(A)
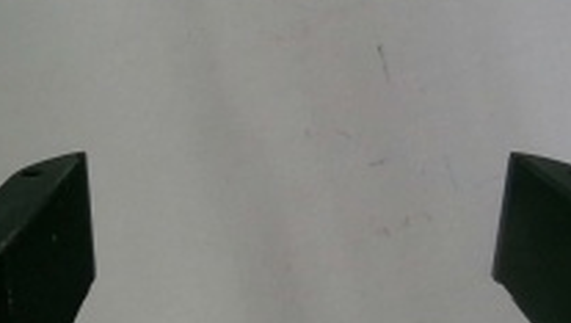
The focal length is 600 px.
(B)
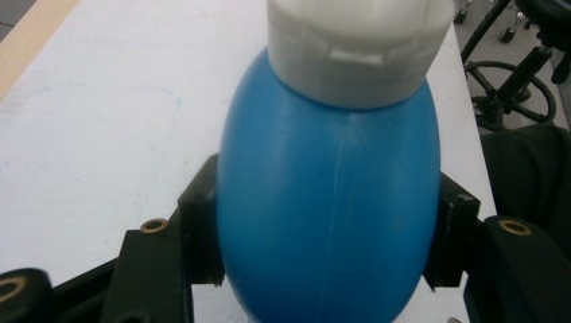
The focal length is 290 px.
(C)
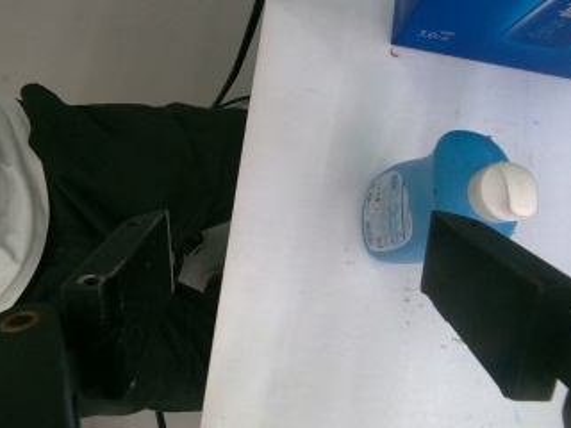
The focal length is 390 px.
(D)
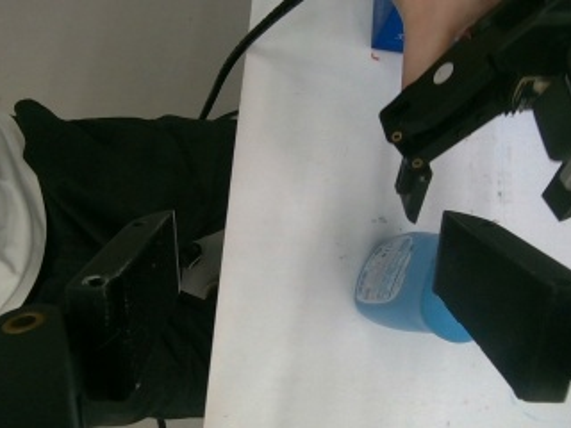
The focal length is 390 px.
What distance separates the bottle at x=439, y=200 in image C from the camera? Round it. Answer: 24 cm.
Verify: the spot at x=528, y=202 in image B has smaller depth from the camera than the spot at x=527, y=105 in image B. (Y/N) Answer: Y.
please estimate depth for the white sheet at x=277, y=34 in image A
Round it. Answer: 23 cm.
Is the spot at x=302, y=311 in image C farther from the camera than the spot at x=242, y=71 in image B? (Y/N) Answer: Y.
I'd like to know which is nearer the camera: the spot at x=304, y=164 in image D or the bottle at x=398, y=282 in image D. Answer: The bottle at x=398, y=282 in image D.
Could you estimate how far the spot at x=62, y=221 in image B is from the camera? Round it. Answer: 25 cm.
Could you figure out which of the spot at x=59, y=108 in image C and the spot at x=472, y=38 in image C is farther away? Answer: The spot at x=59, y=108 in image C.
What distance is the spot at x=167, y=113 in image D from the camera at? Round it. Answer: 111 cm.
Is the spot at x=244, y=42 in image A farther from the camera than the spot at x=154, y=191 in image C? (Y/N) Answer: N.
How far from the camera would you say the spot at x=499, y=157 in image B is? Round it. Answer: 38 cm.
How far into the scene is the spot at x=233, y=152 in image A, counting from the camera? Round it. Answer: 23 cm.
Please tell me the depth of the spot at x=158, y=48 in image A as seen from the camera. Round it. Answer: 23 cm.
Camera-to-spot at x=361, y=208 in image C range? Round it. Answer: 40 cm.
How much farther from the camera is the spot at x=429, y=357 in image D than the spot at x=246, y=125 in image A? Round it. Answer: 16 cm.
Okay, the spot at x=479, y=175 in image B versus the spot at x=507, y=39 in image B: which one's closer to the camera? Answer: The spot at x=479, y=175 in image B.
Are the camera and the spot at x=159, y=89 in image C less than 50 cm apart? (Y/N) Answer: N.
